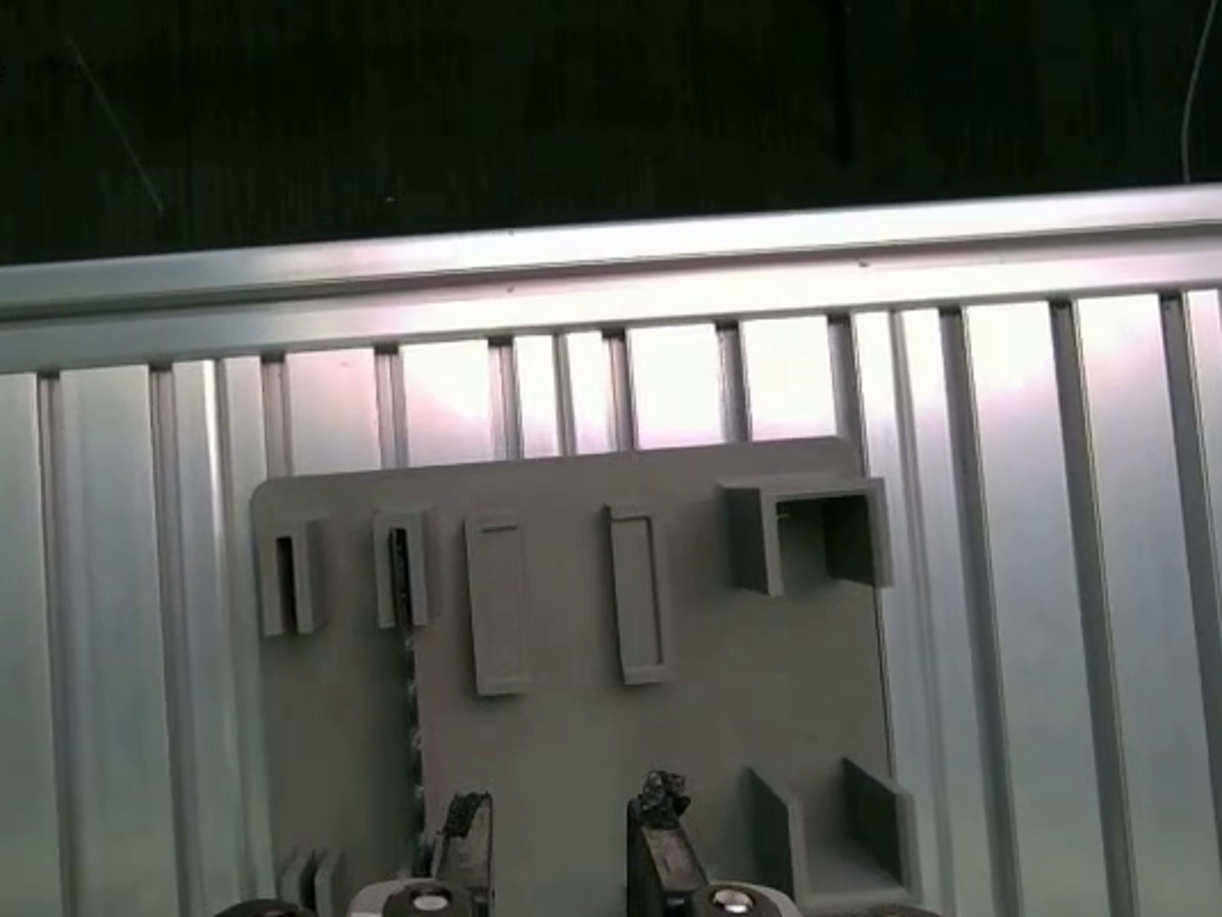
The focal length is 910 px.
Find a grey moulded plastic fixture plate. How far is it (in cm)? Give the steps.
Pixel: (539, 633)
Endpoints: (271, 738), (882, 692)
Span in pixels = sqrt((882 - 271)^2 + (738 - 692)^2) = 613 px
True span: about 20.6 cm
Distance = focal length * true span / span in pixels = 910 * 20.6 / 613 = 30.6 cm
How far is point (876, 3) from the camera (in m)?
1.139
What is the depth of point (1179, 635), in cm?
31.0
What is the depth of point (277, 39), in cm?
111.8
